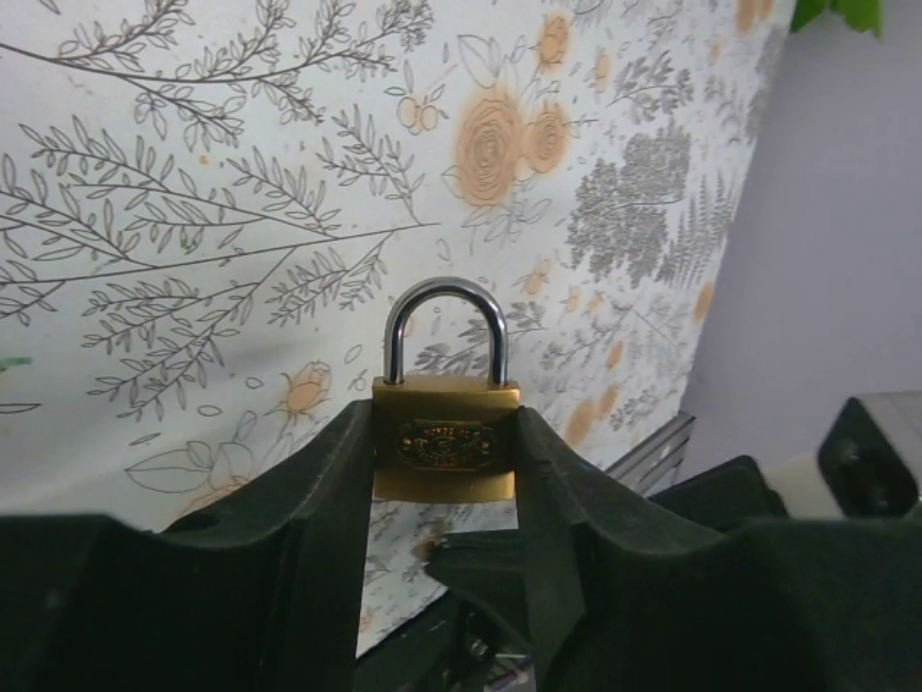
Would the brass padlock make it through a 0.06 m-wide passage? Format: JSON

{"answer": true}

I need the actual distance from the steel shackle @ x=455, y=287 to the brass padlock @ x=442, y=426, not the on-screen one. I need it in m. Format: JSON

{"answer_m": 0.033}

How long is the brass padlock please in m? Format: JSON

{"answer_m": 0.055}

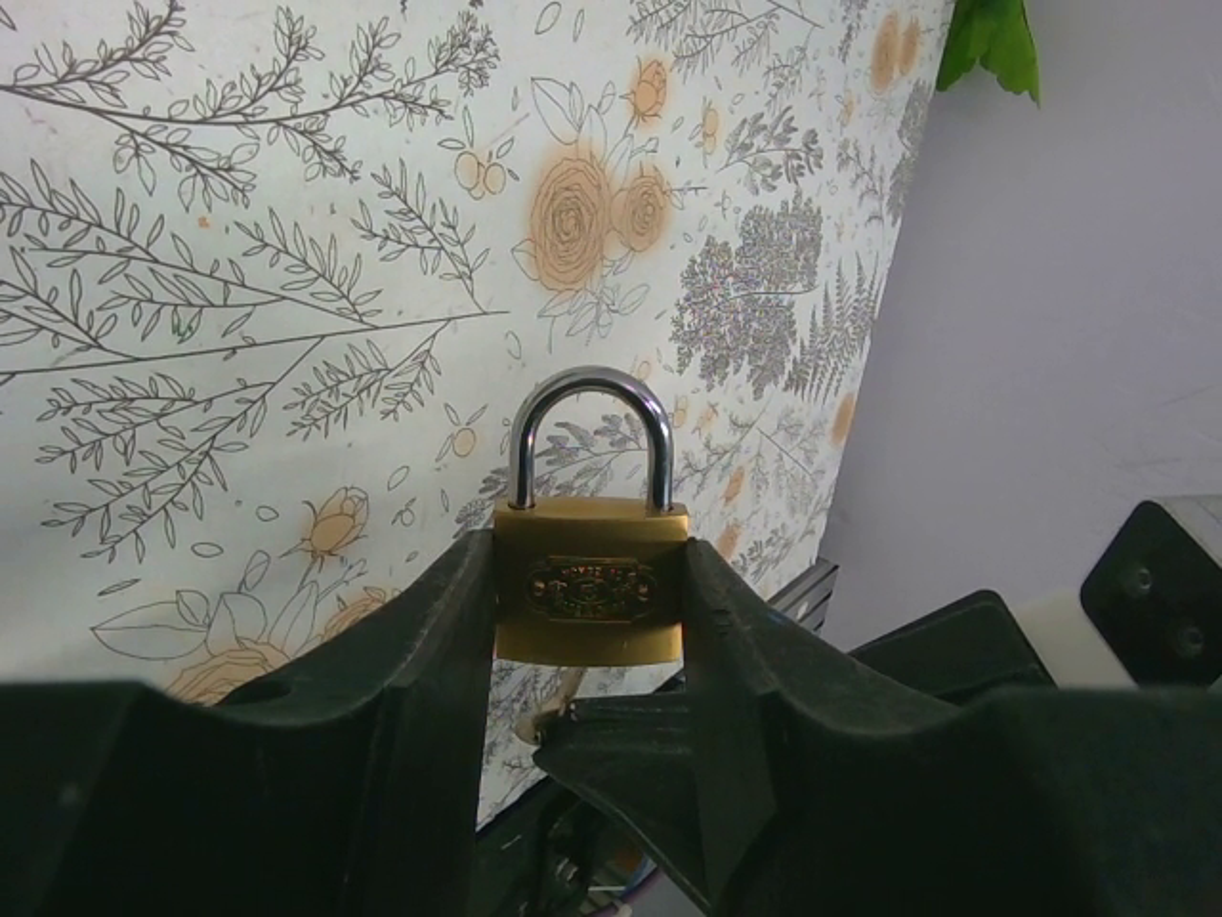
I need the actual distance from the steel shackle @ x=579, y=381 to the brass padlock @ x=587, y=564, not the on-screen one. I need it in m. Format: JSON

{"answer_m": 0.033}

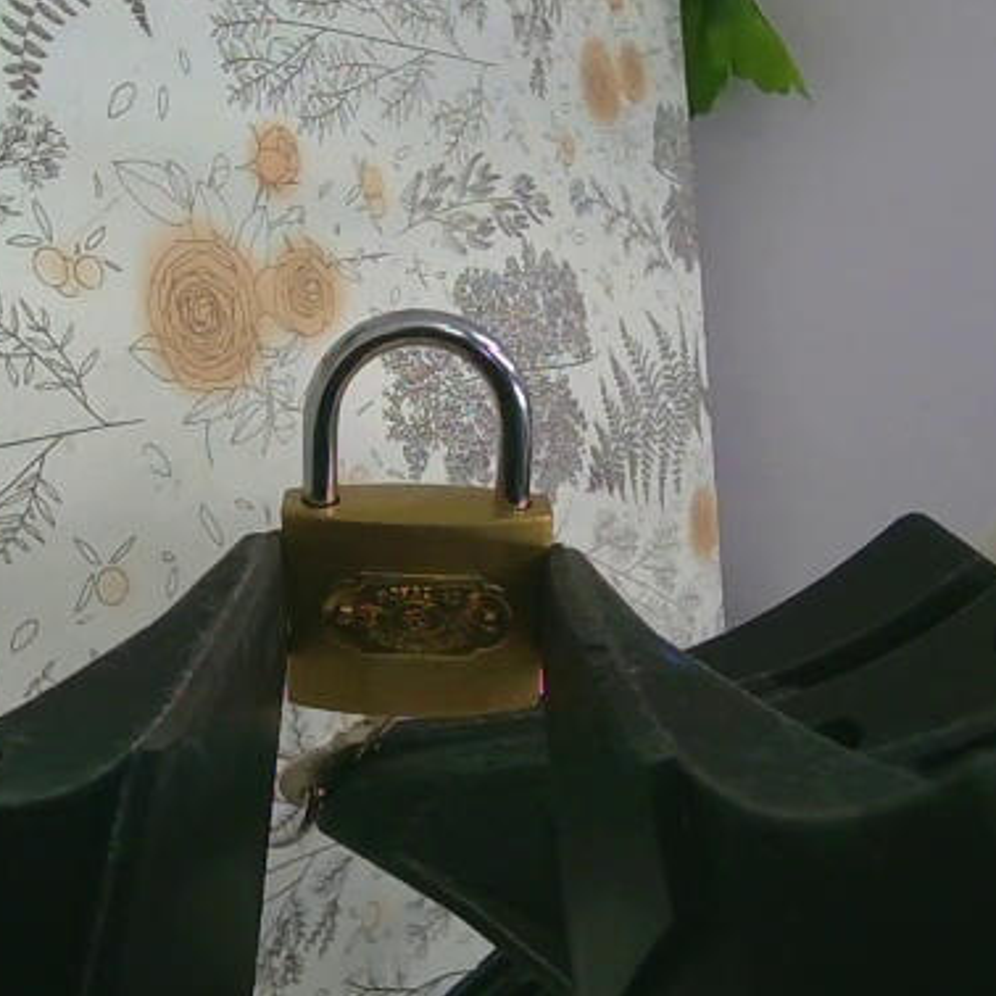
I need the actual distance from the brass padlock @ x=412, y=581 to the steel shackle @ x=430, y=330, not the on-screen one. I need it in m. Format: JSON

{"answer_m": 0.033}

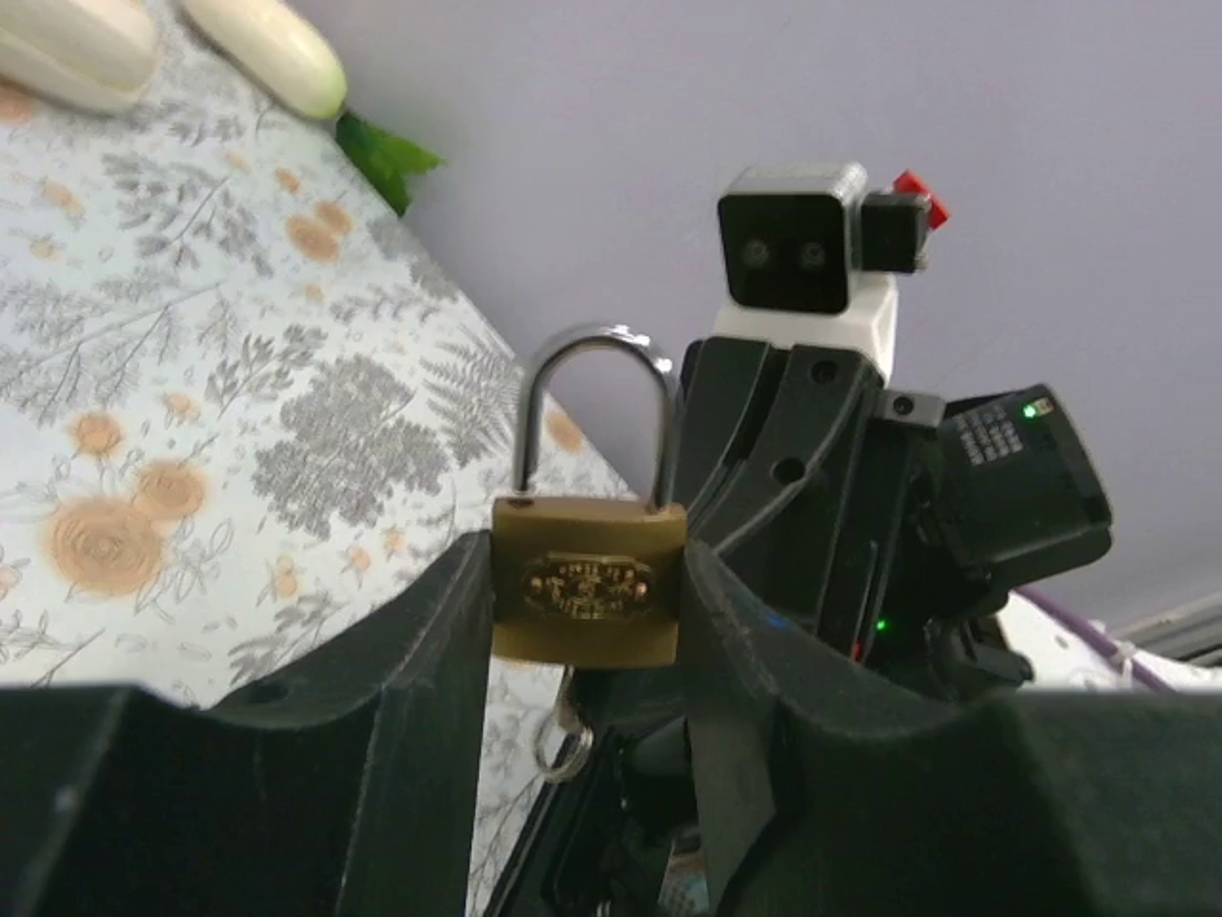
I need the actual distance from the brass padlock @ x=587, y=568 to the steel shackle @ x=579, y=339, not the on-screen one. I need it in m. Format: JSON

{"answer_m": 0.042}

